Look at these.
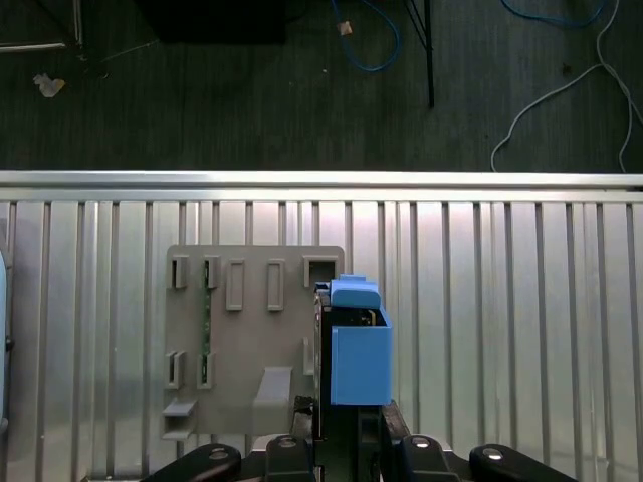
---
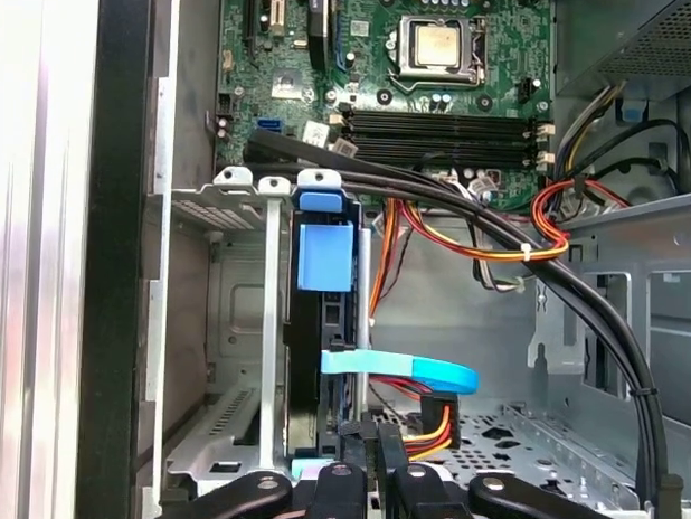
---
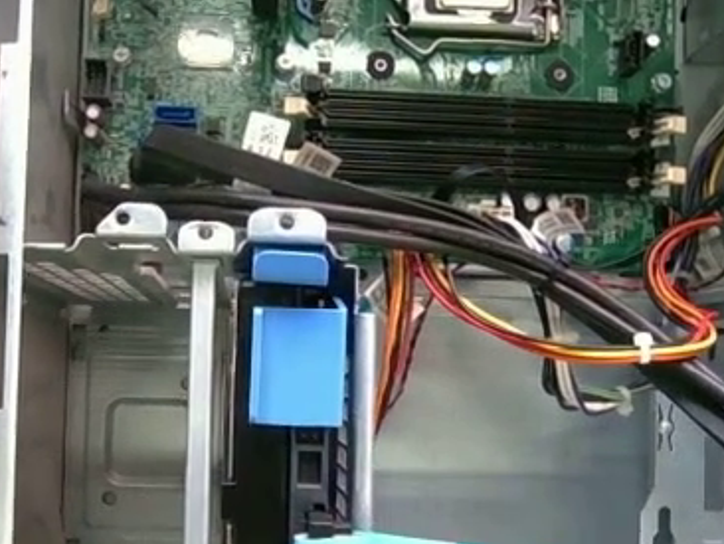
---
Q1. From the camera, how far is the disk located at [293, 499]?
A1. 0.6 feet.

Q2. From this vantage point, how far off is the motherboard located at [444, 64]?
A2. 1.1 feet.

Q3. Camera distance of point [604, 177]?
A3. 1.1 feet.

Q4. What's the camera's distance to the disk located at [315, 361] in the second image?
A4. 0.6 feet.

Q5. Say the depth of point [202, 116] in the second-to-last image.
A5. 0.9 feet.

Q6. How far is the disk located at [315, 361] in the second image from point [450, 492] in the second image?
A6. 0.3 feet.

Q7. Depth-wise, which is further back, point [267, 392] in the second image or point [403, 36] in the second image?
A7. Point [403, 36] in the second image.

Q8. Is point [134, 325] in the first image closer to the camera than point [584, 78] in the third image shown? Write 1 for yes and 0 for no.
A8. 0

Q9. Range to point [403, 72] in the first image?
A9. 4.4 feet.

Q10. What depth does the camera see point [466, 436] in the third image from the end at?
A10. 1.6 feet.

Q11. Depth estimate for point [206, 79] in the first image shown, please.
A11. 4.3 feet.

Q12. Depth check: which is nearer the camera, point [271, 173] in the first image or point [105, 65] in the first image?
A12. Point [271, 173] in the first image.

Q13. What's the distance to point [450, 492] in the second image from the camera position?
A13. 0.3 feet.

